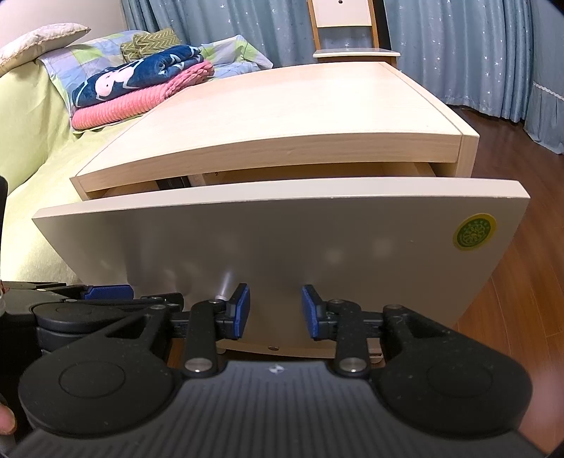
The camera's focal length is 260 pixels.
Of the two, the point at (84, 172) and the point at (396, 43), the one nearest the camera is the point at (84, 172).
In camera coordinates, the point at (313, 265) has a depth of 135 mm.
From the lens, the point at (129, 404) is about 38 mm away.
The range from the camera to the point at (410, 86) is 236 mm.
The Euclidean distance from the point at (396, 43) to the point at (313, 265) measures 1702 mm.
